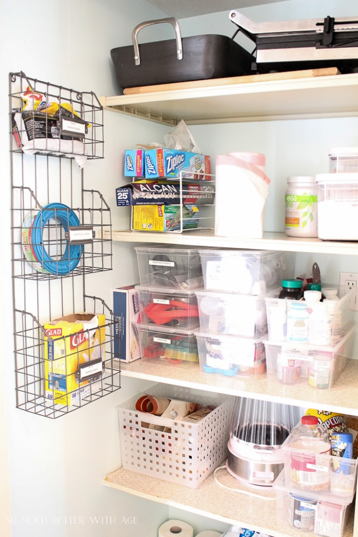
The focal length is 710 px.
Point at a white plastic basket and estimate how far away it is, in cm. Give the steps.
Position in the image: (178, 444)
Edges: (121, 444), (228, 432)
Apparent size = sqrt((228 - 121)**2 + (444 - 432)**2) = 108 px
Actual size ~ 30.0 cm
Depth = focal length * actual size / apparent size = 710 * 30.0 / 108 = 197.2 cm
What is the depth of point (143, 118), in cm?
204.3
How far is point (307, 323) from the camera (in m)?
1.736
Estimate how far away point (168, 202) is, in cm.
189.2
